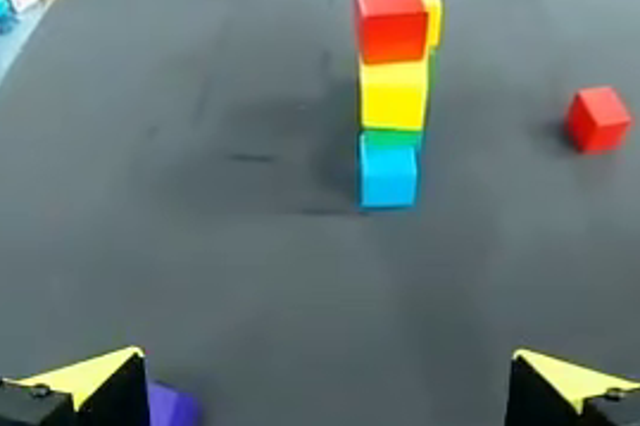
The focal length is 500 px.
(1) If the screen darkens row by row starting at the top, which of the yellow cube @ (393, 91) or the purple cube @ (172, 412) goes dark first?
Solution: the yellow cube
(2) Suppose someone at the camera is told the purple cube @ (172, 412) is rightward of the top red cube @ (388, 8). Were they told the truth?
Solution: no
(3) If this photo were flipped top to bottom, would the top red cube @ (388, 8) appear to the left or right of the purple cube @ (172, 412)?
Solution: right
